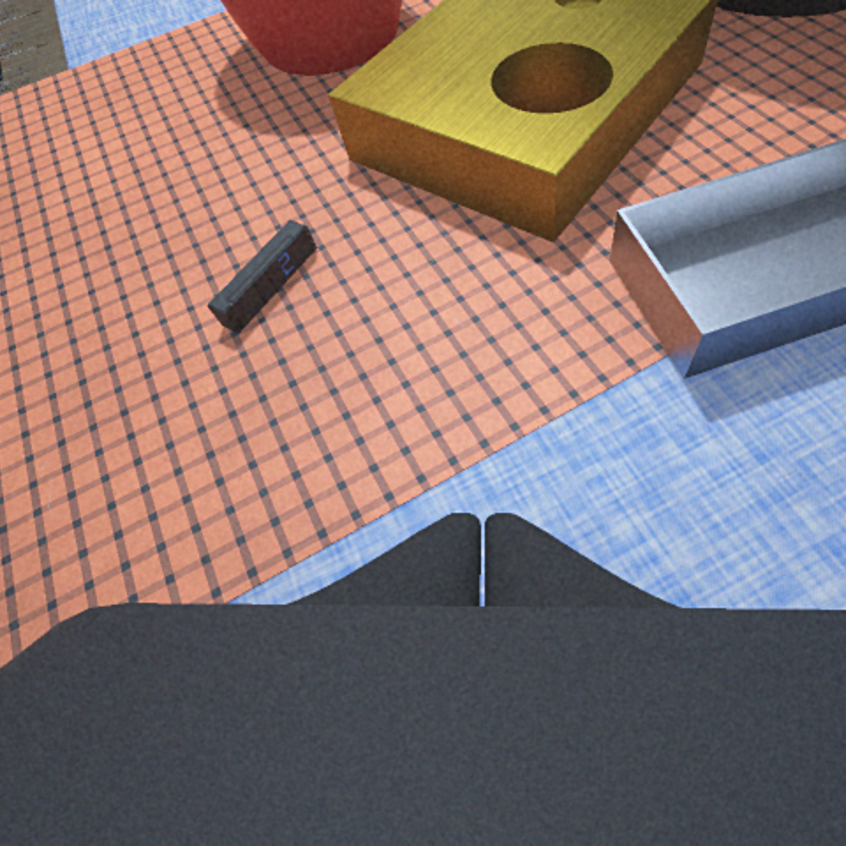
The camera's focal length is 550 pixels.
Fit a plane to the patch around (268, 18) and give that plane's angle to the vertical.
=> 13°
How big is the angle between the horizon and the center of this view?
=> 59°
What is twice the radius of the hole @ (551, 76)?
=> 5.2 centimetres
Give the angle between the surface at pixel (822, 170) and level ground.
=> 90°
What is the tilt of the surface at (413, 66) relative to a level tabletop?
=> 0°
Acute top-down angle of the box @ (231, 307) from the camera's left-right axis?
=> 57°
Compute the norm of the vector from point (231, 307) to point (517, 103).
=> 16.9 centimetres
